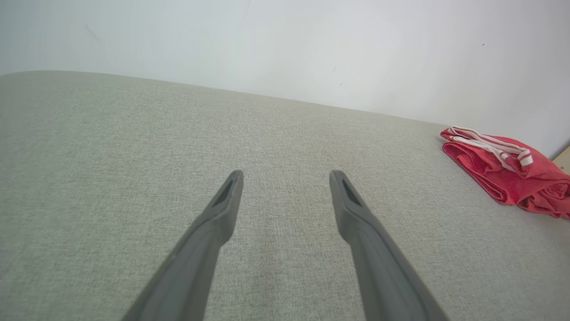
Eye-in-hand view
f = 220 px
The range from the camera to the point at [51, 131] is 203 mm.
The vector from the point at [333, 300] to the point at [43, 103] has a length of 363 mm.
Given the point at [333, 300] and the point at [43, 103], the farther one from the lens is the point at [43, 103].
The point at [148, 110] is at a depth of 261 mm.
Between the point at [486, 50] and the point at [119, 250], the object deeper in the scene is the point at [486, 50].
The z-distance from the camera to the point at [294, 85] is 564 mm.
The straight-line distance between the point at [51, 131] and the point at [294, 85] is 470 mm.
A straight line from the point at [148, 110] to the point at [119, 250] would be 177 mm long.
